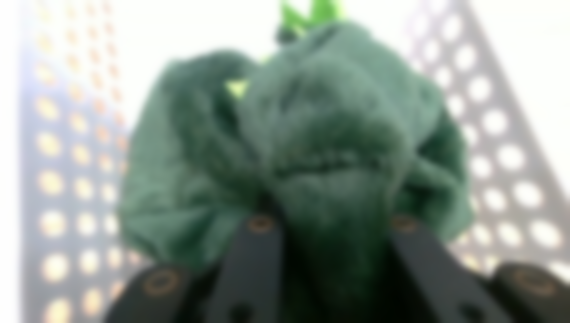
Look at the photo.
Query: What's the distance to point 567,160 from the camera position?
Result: Roughly 16.9 centimetres from the viewpoint.
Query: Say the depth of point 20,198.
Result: Somewhere near 8.7 centimetres.
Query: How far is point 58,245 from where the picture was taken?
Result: Its depth is about 9.6 centimetres.
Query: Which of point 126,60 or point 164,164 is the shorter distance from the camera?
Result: Looks like point 164,164.
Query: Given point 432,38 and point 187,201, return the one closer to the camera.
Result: point 187,201
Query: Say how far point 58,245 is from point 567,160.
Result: It's about 25.3 centimetres.
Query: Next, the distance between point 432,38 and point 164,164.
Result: ~12.8 centimetres
